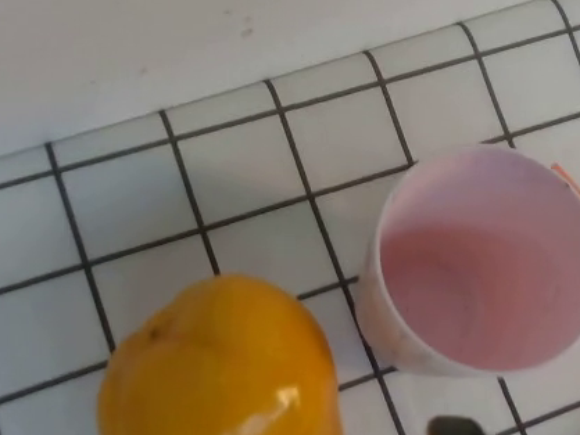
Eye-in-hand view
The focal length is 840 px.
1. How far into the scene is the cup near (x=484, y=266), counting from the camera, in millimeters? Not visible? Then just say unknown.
~374 mm
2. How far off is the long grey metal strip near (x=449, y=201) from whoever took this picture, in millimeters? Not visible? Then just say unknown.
unknown
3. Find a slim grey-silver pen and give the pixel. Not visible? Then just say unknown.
unknown
